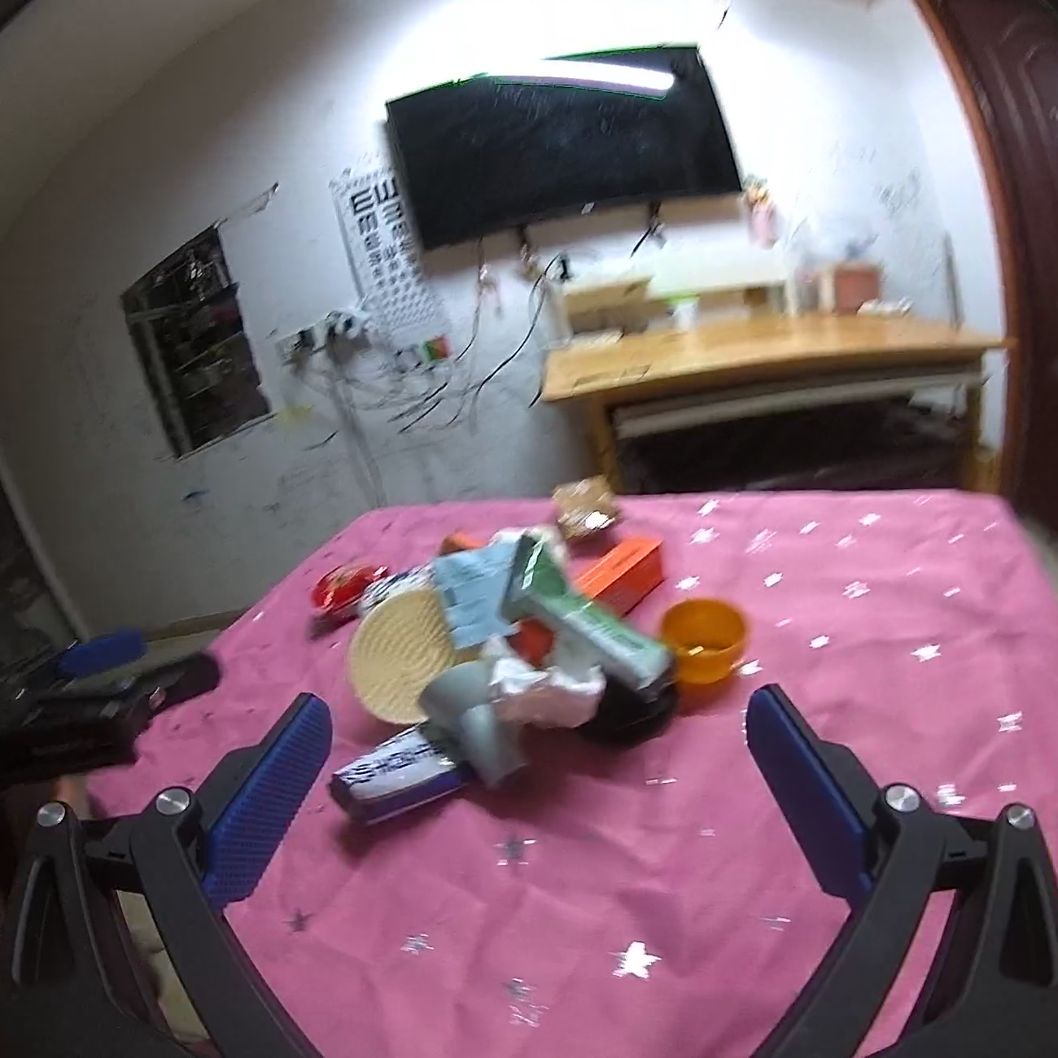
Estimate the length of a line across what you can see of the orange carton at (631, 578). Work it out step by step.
True size ~ 3.1 cm
Edge pixels: (608, 551), (645, 595)
Size in pixels = sqrt((645 - 608)**2 + (595 - 551)**2) = 57 px
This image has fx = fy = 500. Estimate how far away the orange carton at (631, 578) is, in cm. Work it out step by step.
Distance = focal length * true size / size in pixels = 500 * 3.1 / 57 = 27.2 cm
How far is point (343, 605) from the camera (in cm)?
32.4
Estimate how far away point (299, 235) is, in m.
1.23
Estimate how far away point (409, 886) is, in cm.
15.0
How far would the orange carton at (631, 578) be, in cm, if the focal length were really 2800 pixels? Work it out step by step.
Distance = focal length * true size / size in pixels = 2800 * 3.1 / 57 = 152.3 cm
